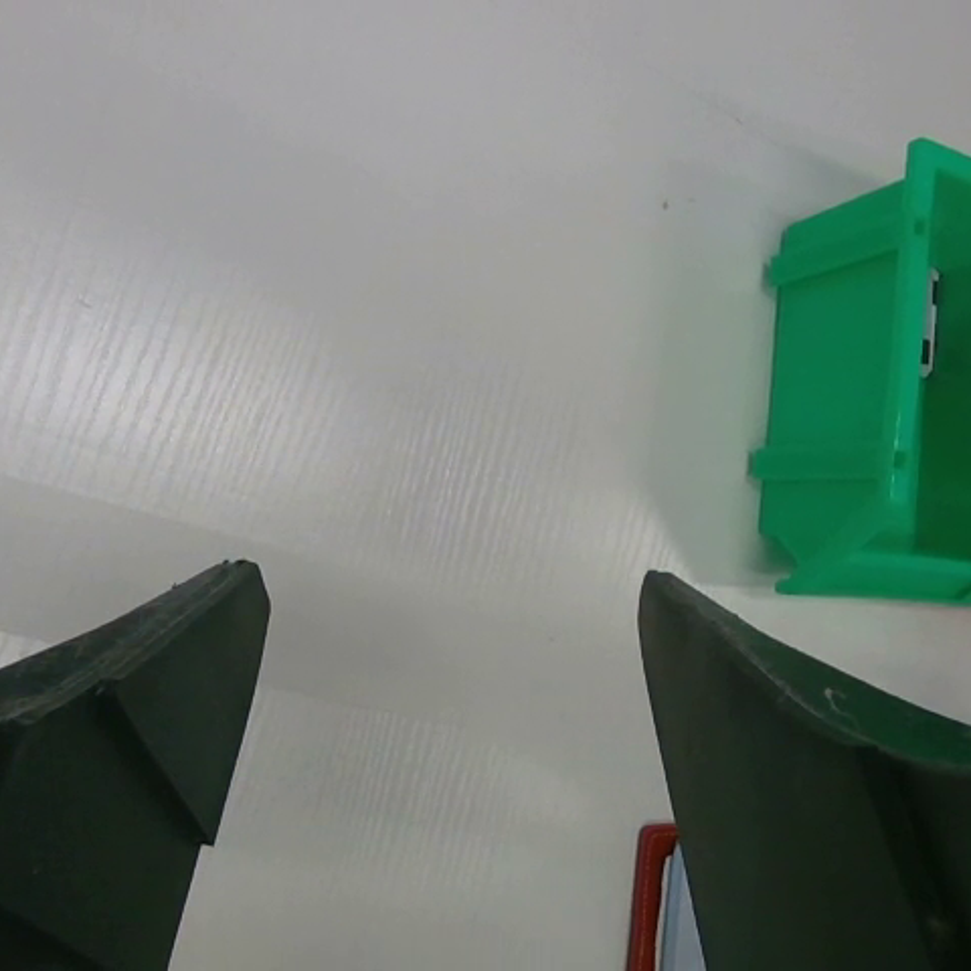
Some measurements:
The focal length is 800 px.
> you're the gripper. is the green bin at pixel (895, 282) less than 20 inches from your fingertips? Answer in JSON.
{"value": true}
